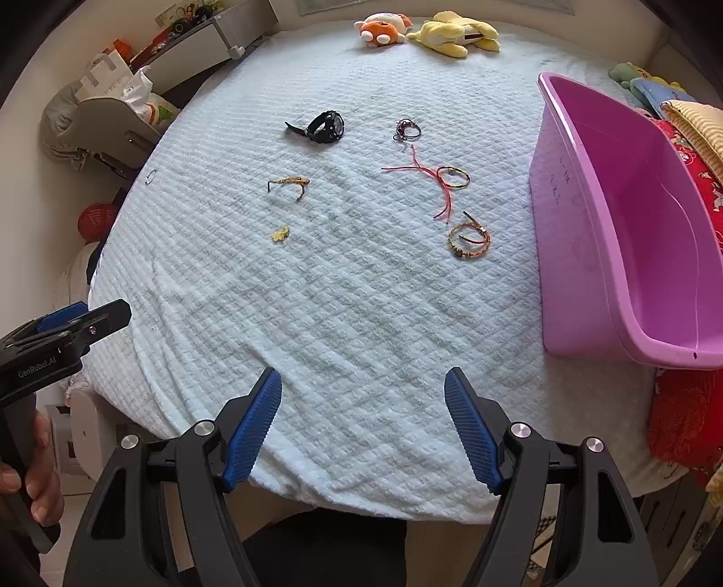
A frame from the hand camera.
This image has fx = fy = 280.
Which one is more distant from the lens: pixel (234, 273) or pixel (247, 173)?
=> Pixel (247, 173)
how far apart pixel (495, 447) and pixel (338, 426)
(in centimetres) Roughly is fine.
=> 26 cm
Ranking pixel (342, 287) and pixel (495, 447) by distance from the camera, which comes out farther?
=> Pixel (342, 287)
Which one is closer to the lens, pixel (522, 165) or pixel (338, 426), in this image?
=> Pixel (338, 426)
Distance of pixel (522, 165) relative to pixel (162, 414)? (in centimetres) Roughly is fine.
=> 73 cm
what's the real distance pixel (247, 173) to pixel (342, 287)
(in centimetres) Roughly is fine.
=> 32 cm
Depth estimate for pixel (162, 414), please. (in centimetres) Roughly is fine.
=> 35 cm
